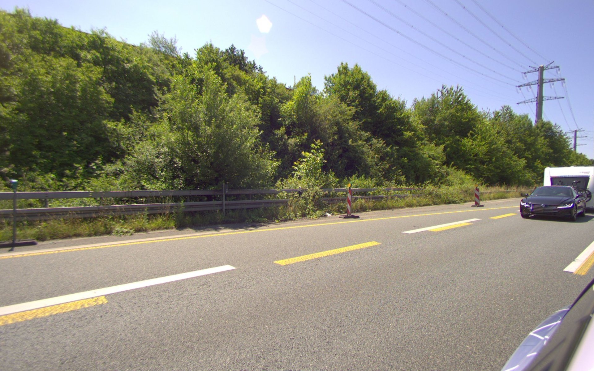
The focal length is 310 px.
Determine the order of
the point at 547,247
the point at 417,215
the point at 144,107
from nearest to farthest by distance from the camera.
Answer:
the point at 547,247, the point at 417,215, the point at 144,107

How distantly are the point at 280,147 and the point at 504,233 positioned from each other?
1181 centimetres

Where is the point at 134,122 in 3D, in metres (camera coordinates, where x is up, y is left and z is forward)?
(2.48, 6.93, 13.43)

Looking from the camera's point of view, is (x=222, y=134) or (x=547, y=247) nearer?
(x=547, y=247)

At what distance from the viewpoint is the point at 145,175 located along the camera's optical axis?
1091 centimetres

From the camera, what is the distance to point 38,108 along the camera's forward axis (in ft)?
36.1

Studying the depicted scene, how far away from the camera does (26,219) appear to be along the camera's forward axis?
794 cm

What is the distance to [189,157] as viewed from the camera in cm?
1318

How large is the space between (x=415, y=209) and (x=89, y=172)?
50.9 feet

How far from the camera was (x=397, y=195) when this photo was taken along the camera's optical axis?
19.3 metres

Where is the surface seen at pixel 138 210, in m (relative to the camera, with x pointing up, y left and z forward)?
(-0.85, 4.90, 9.71)

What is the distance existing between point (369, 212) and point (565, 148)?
267 feet

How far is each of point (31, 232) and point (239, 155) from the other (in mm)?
7133

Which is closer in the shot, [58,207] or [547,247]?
[547,247]

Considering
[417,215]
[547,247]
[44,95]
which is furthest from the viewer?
[417,215]

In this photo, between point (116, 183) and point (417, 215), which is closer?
point (116, 183)

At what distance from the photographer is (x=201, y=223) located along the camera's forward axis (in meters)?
10.6

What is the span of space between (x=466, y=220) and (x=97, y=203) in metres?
13.0

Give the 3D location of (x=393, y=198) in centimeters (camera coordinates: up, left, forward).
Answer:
(-98, -627, 1909)

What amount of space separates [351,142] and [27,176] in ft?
60.5

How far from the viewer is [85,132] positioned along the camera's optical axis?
38.9ft

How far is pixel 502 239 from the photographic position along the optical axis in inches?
317

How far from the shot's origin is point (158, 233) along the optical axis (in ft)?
29.3
